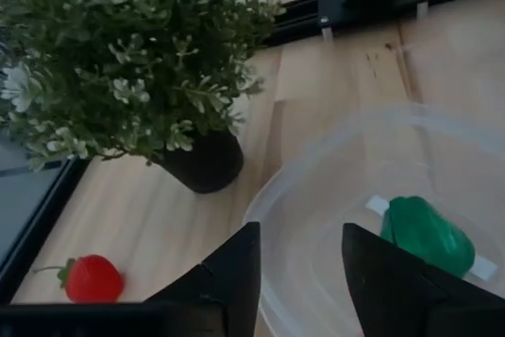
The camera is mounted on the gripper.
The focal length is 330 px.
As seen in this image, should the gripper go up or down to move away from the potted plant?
down

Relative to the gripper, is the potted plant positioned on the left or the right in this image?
left

